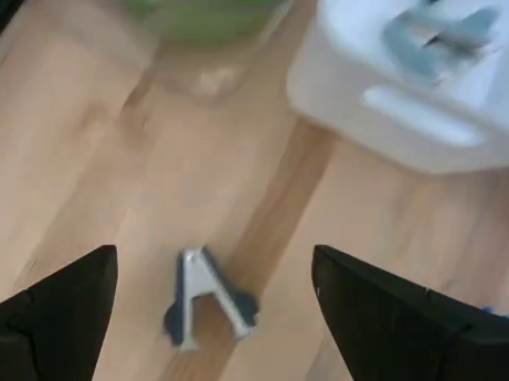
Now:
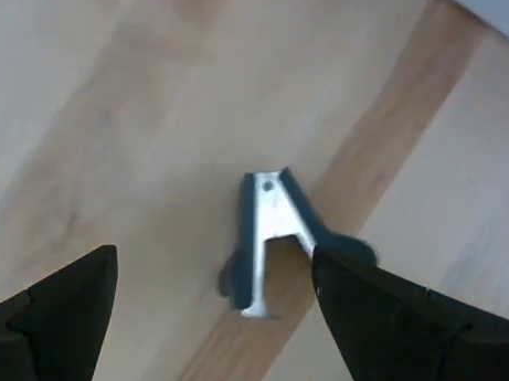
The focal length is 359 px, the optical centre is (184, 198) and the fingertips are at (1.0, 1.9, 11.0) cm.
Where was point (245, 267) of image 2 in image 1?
[177, 316]
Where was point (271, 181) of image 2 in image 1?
[195, 255]
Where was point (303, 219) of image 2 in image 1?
[219, 280]
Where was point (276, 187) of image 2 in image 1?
[199, 259]
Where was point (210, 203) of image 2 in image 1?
[155, 274]
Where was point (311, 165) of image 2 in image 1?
[224, 245]
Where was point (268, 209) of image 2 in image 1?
[194, 274]
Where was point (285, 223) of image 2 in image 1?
[206, 284]
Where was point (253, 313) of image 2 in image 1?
[186, 347]
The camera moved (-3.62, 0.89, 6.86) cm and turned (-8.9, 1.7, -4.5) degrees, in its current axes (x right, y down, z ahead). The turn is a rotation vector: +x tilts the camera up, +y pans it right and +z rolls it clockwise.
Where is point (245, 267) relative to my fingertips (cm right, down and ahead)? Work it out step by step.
In image 1: (177, 316)
Lens distortion: small
Without the rotation = (177, 316) rotated by (8.9, -1.7, 4.5) degrees = (160, 256)
Disparity in x = 160 - 245 = -85 px
Pixels from centre = 160 - 184 = -24 px
Depth = (focal length * move right - pixels from centre * move ahead) / disparity = (359 * (-3.62) - (-24) * 6.86) / (-85) = (-1299.58 - (-164.64)) / (-85) = -1134.94 / (-85) = 13.4 cm
Right of the camera = (x - centre x) * depth / focal length = (245 - 184) * 13.4 / 359 = 2.3 cm
Down from the camera = (y - centre y) * depth / focal length = (267 - 198) * 13.4 / 359 = 2.6 cm
From the fingertips = (right, down, depth) - fingertips = (2.3, 2.6, 13.4) - (1.0, 1.9, 11.0) = (1.3, 0.7, 2.4) cm
Between the fingers? no
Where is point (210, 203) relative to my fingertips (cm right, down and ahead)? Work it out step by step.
In image 1: (155, 274)
Lens distortion: small
Without the rotation = (155, 274) rotated by (8.9, -1.7, 4.5) degrees = (141, 214)
Disparity in x = 141 - 210 = -69 px
Pixels from centre = 141 - 184 = -43 px
Depth = (focal length * move right - pixels from centre * move ahead) / disparity = (359 * (-3.62) - (-43) * 6.86) / (-69) = (-1299.58 - (-294.98)) / (-69) = -1004.6 / (-69) = 14.6 cm
Right of the camera = (x - centre x) * depth / focal length = (210 - 184) * 14.6 / 359 = 1.1 cm
Down from the camera = (y - centre y) * depth / focal length = (203 - 198) * 14.6 / 359 = 0.2 cm
From the fingertips = (right, down, depth) - fingertips = (1.1, 0.2, 14.6) - (1.0, 1.9, 11.0) = (0.1, -1.7, 3.6) cm
Between the fingers? no
